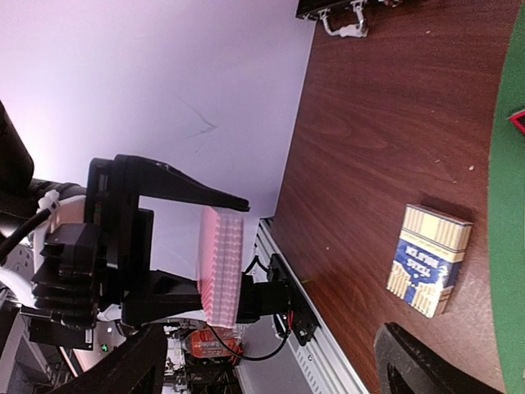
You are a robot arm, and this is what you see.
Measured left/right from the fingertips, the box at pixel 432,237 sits 143 millimeters to the right.
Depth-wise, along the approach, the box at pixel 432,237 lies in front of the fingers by 117 millimeters.
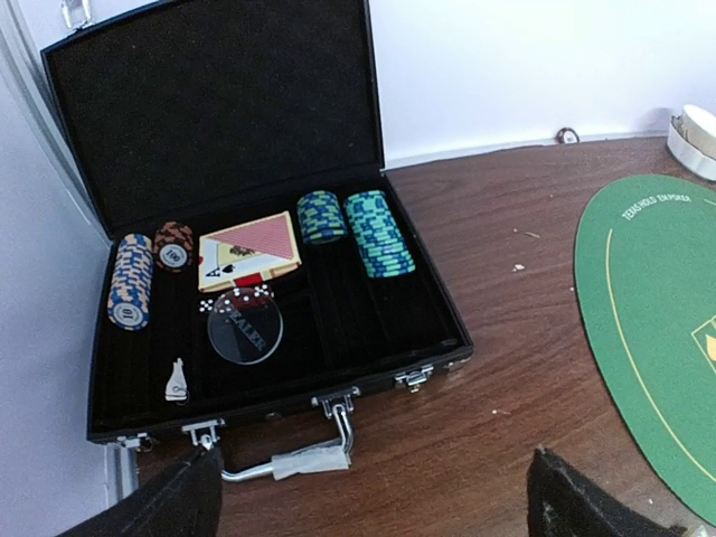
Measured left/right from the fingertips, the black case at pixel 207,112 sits 148 millimeters to the left.
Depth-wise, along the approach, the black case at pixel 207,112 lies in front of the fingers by 266 millimeters.
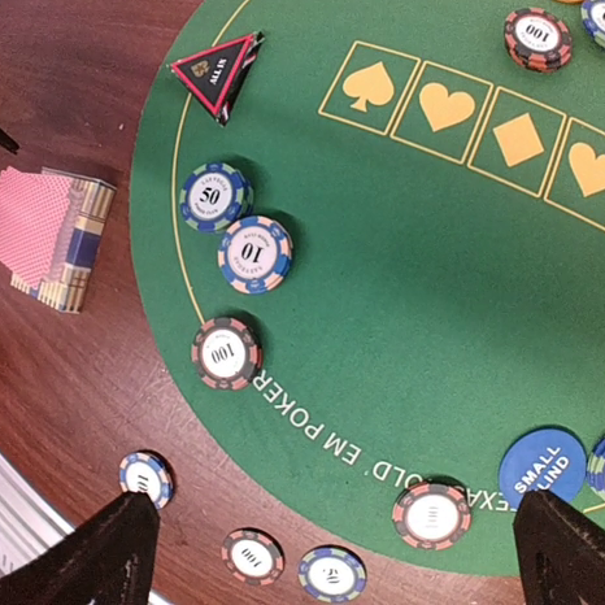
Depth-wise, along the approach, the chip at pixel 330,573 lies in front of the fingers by 73 millimeters.
